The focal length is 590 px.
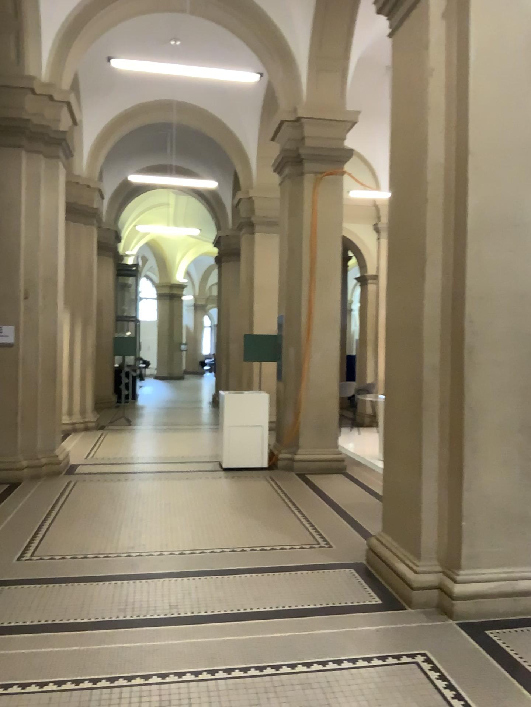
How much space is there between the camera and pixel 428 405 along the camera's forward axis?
387 centimetres

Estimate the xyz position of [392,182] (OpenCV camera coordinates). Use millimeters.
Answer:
(877, -1178, 4121)

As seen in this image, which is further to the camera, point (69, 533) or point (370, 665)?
point (69, 533)

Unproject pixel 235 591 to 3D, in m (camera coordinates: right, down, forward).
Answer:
(-0.21, 1.56, 3.86)

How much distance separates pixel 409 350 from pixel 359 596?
164cm

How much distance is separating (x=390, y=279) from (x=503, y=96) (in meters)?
1.33

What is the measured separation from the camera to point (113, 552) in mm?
4449

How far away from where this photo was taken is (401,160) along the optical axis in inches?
160

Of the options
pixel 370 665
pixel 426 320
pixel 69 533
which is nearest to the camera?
pixel 370 665

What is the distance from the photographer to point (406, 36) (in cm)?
402

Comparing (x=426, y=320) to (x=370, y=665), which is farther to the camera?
(x=426, y=320)

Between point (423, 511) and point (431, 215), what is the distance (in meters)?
1.93

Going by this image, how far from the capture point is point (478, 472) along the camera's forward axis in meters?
3.71

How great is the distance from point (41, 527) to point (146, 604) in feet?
5.48

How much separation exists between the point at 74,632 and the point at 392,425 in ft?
7.72

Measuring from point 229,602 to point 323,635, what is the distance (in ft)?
2.25

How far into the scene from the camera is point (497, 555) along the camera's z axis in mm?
3682

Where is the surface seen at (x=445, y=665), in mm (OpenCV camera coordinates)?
(899, 1583, 2982)

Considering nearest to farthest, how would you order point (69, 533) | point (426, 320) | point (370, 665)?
point (370, 665), point (426, 320), point (69, 533)

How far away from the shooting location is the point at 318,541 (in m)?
4.75

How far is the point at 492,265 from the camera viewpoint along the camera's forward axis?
3639 millimetres

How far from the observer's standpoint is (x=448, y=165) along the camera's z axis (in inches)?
148
